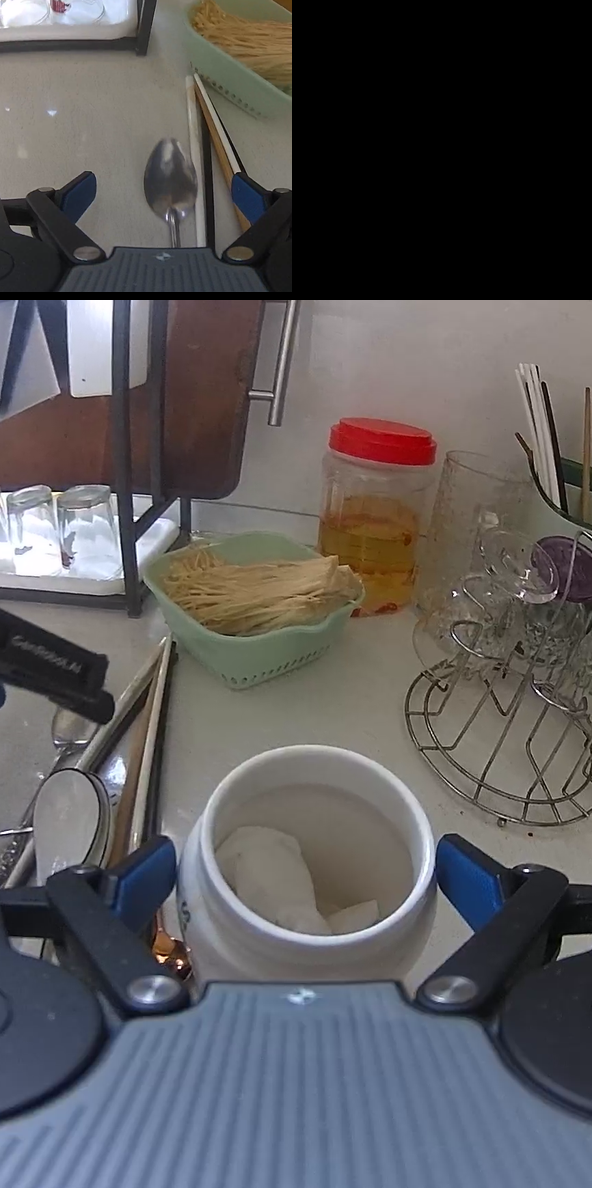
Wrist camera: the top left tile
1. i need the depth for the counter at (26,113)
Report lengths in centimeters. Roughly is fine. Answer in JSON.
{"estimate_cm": 20}
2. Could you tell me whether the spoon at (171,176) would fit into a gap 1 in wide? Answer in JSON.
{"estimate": false}
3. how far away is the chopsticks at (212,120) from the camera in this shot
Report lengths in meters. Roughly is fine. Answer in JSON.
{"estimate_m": 0.22}
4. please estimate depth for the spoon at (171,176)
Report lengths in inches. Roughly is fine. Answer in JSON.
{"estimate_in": 7}
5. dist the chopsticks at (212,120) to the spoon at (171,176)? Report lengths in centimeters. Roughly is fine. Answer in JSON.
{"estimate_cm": 7}
